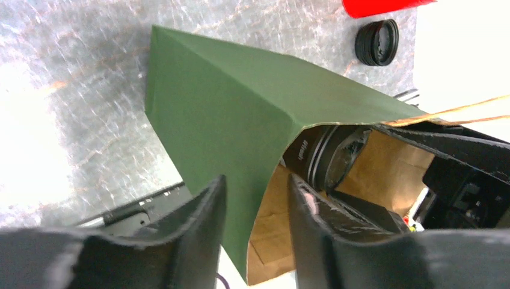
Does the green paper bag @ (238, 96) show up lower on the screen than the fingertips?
No.

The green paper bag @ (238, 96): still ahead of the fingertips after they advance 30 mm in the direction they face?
Yes.

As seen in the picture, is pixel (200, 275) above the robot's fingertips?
No.

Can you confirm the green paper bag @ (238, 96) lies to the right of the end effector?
No.

